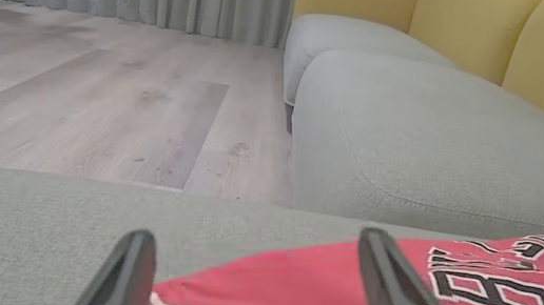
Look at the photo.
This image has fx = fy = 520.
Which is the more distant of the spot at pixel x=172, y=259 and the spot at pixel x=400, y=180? The spot at pixel x=400, y=180.
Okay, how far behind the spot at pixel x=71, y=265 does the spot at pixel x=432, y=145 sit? 44.3 cm.
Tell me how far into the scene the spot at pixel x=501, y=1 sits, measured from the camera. 176.1 cm.
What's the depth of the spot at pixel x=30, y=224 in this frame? 33.9 cm.
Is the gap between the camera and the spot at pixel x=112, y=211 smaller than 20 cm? No.
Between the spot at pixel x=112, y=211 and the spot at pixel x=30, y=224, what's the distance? 5.9 cm.
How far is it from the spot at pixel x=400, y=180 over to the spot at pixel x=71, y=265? 45.4 cm.
